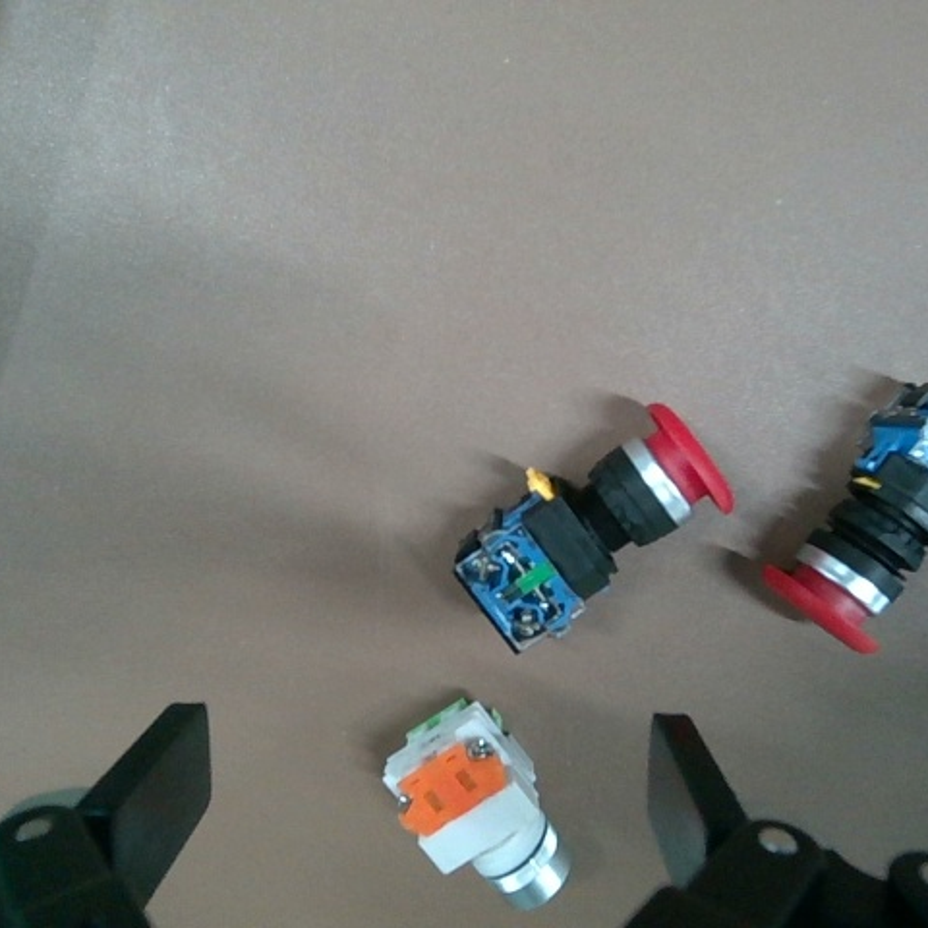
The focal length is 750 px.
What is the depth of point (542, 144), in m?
0.219
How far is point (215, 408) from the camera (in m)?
0.233
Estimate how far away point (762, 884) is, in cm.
9.6
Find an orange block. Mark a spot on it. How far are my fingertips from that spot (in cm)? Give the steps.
Where the fingertips would meet: at (430, 755), depth ≈ 16.4 cm
Orange block: at (472, 820), depth ≈ 22.4 cm
Forward = object depth - fingertip depth = 22.4 - 16.4 = 6.0 cm
Right of the fingertips ≈ 0.9 cm
Down from the fingertips ≈ 4.2 cm
Straight-line distance = √(forward² + right² + down²) = √(6.0² + 0.9² + 4.2²) = 7.4 cm
